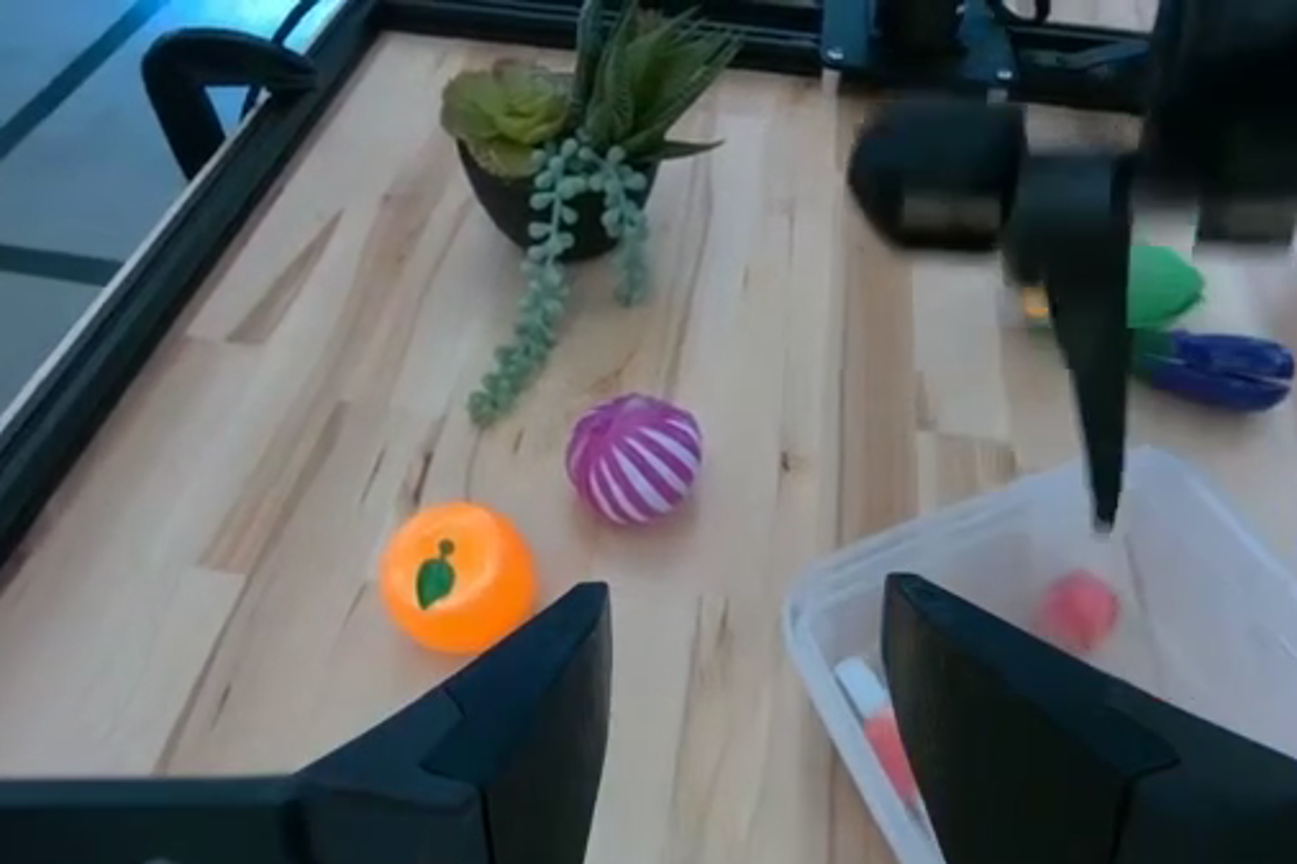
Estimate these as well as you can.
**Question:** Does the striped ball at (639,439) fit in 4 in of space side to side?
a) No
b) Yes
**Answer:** b) Yes

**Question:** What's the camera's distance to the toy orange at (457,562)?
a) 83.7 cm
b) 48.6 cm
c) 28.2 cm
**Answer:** c) 28.2 cm

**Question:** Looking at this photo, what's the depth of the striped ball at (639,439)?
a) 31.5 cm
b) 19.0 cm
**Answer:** a) 31.5 cm

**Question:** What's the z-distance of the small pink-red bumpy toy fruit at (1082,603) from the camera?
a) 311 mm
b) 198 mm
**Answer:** a) 311 mm

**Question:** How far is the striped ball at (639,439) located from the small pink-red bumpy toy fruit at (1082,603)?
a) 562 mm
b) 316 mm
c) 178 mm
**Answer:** c) 178 mm

